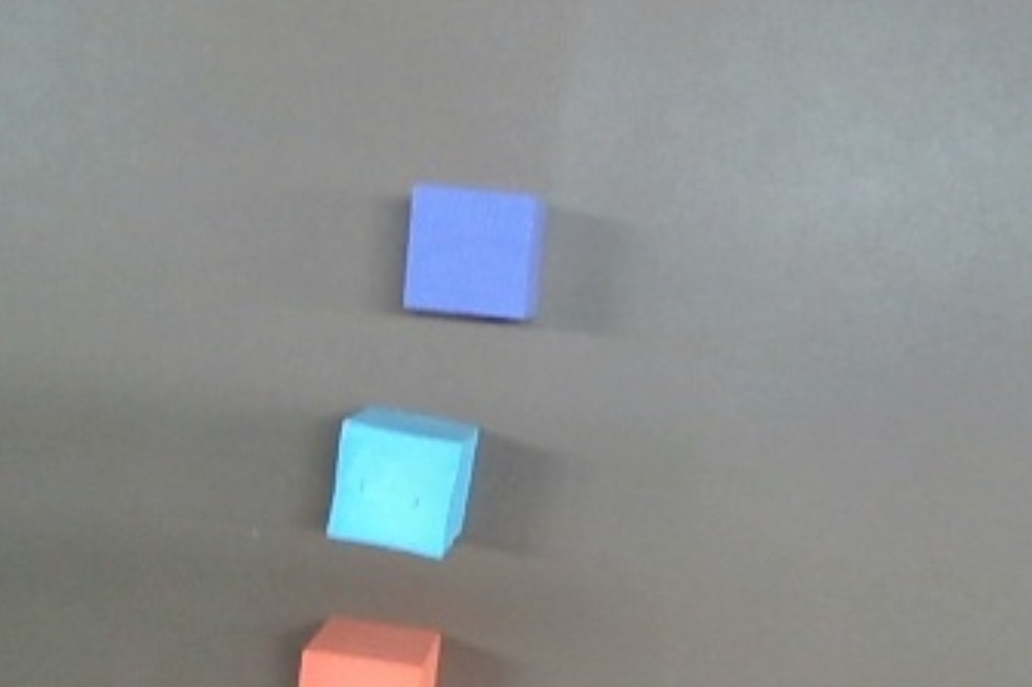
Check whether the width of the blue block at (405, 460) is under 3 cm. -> No.
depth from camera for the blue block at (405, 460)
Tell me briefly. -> The depth at the blue block at (405, 460) is 59.6 cm.
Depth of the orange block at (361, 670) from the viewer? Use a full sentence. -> The camera is separated from the orange block at (361, 670) by 60.4 cm.
